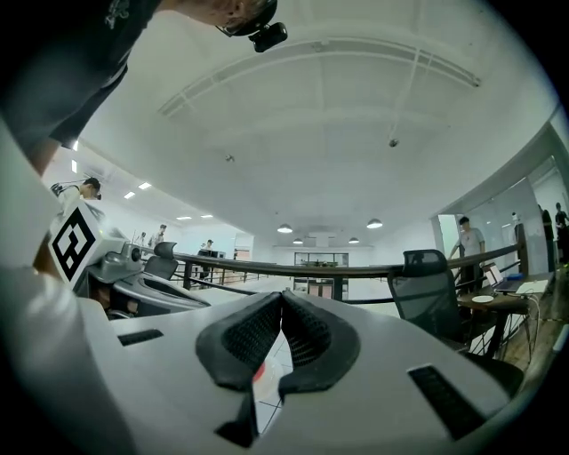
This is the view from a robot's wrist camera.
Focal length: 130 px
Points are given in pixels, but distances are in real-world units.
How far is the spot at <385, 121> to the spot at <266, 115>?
2.26 meters

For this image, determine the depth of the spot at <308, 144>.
2.61 meters

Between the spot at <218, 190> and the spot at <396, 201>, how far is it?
5.74 meters

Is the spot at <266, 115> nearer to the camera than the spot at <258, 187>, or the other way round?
The spot at <266, 115>

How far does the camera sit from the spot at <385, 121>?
1.77 meters

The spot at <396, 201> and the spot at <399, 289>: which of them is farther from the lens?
The spot at <396, 201>

